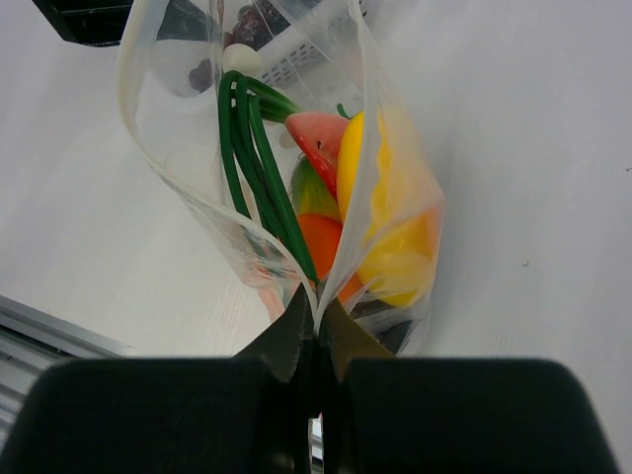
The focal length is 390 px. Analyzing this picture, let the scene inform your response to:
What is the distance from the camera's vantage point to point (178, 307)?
38.6 cm

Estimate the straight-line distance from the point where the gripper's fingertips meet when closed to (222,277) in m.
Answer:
0.253

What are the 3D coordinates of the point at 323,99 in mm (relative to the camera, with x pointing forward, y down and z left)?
(383, -141, -3)

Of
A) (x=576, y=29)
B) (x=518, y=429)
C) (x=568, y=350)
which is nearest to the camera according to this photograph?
(x=518, y=429)

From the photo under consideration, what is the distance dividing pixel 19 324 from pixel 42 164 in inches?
7.15

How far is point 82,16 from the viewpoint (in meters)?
0.208

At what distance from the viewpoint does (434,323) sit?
341 millimetres

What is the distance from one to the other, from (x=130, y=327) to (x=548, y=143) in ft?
1.445

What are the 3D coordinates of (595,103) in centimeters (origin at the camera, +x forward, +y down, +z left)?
(34.8, -12.6, -25.2)

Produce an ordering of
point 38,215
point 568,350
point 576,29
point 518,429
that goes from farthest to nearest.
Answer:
1. point 38,215
2. point 576,29
3. point 568,350
4. point 518,429

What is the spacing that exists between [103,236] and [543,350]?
1.452 feet

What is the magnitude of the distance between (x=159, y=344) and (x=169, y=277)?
0.217 ft

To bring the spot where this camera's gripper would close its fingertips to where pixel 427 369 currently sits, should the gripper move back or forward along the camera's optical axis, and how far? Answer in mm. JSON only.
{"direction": "back", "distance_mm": 115}

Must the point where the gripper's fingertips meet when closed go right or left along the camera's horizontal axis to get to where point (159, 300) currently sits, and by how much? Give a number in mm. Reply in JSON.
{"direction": "left", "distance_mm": 161}

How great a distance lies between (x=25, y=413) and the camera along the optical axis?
32 millimetres

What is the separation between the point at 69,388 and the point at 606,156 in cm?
42.2

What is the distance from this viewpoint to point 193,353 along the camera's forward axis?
1.232ft

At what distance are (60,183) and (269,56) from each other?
0.298m

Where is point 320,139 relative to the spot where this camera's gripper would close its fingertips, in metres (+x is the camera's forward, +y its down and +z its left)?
(0.078, -0.079, -0.002)

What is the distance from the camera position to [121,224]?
412 mm

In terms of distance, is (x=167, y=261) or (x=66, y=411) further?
(x=167, y=261)

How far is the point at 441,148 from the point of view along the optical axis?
366mm

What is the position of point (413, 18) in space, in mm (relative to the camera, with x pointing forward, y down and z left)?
(394, -229, -96)

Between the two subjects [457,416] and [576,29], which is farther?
[576,29]

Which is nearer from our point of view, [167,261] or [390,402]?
[390,402]

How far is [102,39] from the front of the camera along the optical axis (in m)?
0.224

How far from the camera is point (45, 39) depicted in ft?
1.554
